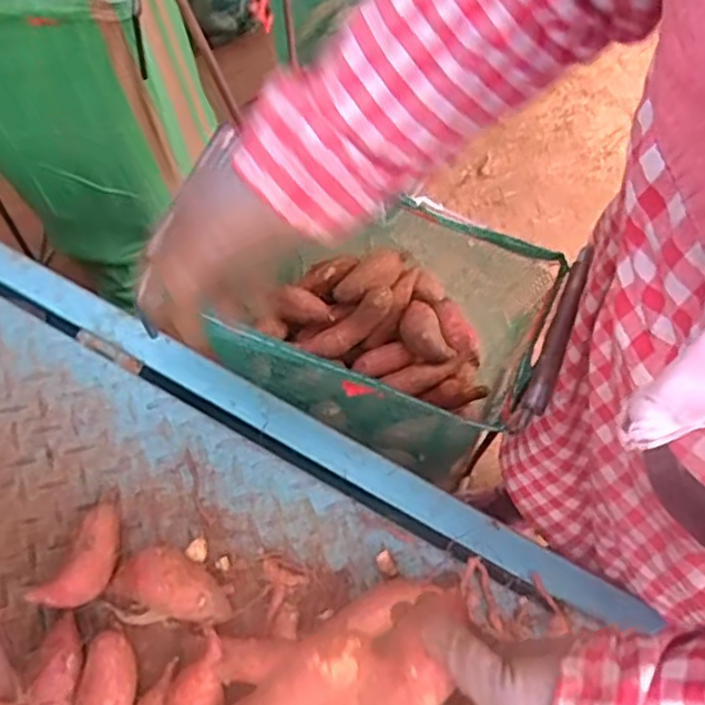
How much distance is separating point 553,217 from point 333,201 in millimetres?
1128

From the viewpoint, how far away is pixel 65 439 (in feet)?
2.255

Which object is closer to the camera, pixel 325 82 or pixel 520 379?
pixel 325 82

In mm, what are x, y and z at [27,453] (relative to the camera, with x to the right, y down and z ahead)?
(-309, 96, 683)

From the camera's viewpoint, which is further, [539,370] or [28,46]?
[28,46]

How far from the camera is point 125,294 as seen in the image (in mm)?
1255

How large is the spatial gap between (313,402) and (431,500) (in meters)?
0.314

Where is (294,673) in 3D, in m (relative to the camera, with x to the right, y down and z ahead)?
(-0.032, 0.174, 0.391)

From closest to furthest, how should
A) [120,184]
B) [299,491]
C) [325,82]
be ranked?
1. [325,82]
2. [299,491]
3. [120,184]

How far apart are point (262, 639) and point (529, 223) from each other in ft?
3.621

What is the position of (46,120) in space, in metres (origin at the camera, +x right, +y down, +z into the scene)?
(-0.395, -0.299, 0.927)

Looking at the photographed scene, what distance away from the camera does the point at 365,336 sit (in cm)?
95.0

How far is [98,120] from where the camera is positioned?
3.045ft

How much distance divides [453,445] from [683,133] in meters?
0.725

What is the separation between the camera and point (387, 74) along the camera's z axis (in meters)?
0.414

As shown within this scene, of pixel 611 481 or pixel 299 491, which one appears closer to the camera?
pixel 611 481

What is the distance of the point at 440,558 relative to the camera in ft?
2.130

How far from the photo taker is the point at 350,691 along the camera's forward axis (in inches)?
15.55

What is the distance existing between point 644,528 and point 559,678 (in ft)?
0.603

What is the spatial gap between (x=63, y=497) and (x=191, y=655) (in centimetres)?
19.1

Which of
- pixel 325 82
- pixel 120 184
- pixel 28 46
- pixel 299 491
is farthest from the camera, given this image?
pixel 120 184

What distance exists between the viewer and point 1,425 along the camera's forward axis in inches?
27.32

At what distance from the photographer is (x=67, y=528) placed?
2.153ft
